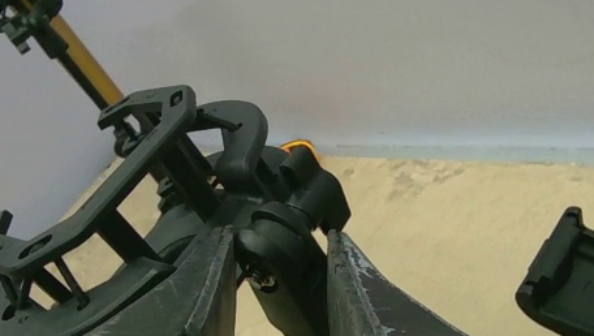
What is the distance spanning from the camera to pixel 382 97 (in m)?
0.582

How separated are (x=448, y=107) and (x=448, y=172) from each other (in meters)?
0.064

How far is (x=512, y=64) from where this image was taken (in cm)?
47.7

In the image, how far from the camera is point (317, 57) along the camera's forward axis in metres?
0.588

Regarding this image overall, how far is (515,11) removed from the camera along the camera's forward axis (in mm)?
441

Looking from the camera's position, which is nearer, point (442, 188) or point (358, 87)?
point (442, 188)

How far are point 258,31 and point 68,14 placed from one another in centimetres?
31.9

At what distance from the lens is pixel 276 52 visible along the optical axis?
0.613m

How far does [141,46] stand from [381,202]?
1.276 ft

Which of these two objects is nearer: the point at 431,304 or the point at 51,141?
the point at 431,304

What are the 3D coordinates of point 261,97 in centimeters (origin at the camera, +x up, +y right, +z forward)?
(8.5, -4.3, 68.3)

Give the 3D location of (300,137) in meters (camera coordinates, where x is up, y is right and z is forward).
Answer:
(0.038, 0.004, 0.705)

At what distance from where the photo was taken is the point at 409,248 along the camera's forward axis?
1.592 feet

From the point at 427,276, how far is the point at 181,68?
0.426 metres

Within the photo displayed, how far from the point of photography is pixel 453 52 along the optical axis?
498 millimetres

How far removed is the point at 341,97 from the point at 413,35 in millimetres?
127

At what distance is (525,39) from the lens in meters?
0.454

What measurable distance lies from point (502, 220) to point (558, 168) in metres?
0.069

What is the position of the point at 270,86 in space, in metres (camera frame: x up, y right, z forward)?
(0.095, -0.031, 0.661)

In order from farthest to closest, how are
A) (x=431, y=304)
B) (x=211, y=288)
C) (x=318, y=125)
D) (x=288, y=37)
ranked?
(x=318, y=125) → (x=288, y=37) → (x=431, y=304) → (x=211, y=288)

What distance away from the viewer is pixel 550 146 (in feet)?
1.666

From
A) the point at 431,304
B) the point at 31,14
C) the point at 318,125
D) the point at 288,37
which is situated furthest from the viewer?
the point at 318,125
